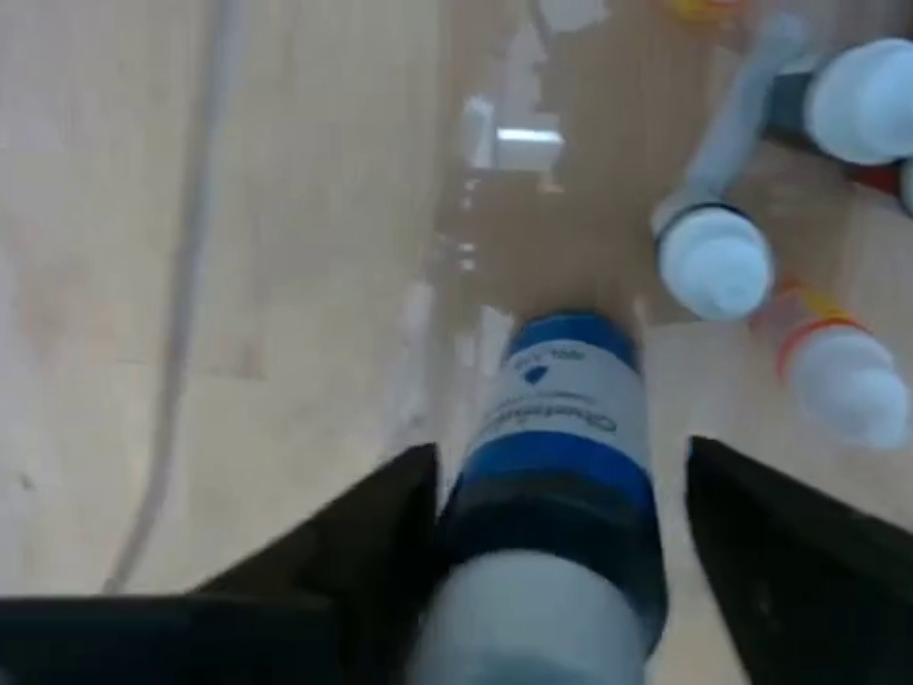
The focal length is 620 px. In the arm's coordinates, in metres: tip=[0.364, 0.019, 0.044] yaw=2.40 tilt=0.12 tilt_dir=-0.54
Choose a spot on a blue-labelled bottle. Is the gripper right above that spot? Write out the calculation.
Blue-labelled bottle: pixel (552, 411)
Spot straight below the gripper: (562, 354)
Offset right in the picture ≈ -0.001 m
Offset up in the picture ≈ 0.013 m (measured parallel to the ground, though from here the point appears below the landing spot)
Picture right, in the arm's axes = (cos(yaw), sin(yaw)) = (cos(2.40), sin(2.40)) = (-0.737, 0.675)
Picture up, in the arm's axes = (-sin(yaw), cos(yaw)) = (-0.675, -0.737)
Move = offset right * picture right + offset up * picture up = -0.001 * (-0.737, 0.675) + 0.013 * (-0.675, -0.737) = (-0.008, -0.010) m
Target = tip + move = (0.364, 0.019) + (-0.008, -0.010) = (0.356, 0.009) m
Length of the move = sqrt((-0.008)^2 + (-0.010)^2) = 0.013 m
Lined up (within 0.02 m)? 0.013 < 0.02, so yes
